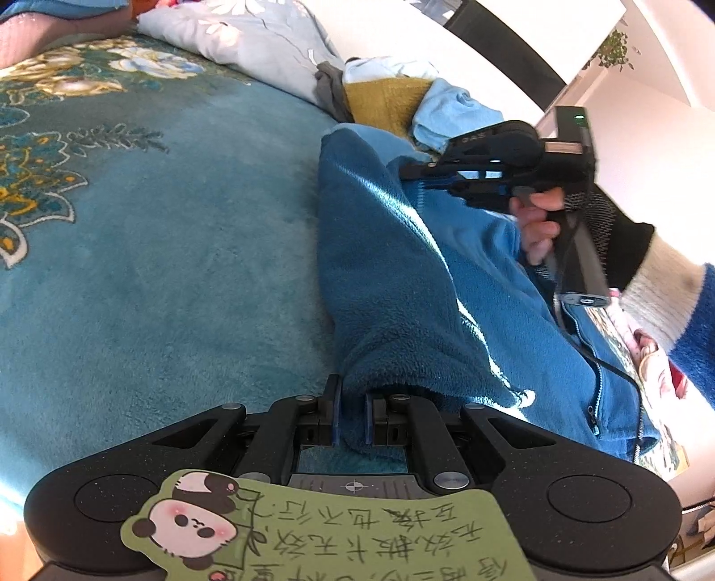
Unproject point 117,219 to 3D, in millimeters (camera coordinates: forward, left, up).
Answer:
(153, 137, 50)

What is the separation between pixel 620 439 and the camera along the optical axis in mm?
285

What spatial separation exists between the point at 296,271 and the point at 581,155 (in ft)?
0.779

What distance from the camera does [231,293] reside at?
171 millimetres

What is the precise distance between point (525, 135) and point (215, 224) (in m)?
0.234

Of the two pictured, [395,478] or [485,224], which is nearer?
[395,478]

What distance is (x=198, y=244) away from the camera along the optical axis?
0.591ft

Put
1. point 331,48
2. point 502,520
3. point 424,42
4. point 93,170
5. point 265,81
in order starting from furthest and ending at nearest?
1. point 424,42
2. point 331,48
3. point 265,81
4. point 93,170
5. point 502,520

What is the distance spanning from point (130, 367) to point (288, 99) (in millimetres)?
583

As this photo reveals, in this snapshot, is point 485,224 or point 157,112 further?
point 485,224

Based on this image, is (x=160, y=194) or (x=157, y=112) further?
(x=157, y=112)

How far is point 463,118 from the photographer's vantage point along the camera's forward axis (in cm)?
50.0

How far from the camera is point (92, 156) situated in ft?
0.563

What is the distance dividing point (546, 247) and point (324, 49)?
150.3cm

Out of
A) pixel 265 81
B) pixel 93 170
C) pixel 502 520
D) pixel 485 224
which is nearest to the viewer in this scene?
pixel 502 520

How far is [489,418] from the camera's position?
0.085m

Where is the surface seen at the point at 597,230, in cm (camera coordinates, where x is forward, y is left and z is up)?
(21.2, -19.6, 6.1)

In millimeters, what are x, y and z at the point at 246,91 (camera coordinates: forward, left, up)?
(451, 179, 355)

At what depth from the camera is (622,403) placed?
30.5 centimetres

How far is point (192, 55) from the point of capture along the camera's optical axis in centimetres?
48.5

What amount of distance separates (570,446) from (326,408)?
0.072 m

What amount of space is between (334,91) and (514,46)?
172.8cm

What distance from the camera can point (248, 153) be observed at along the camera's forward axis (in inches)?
11.65
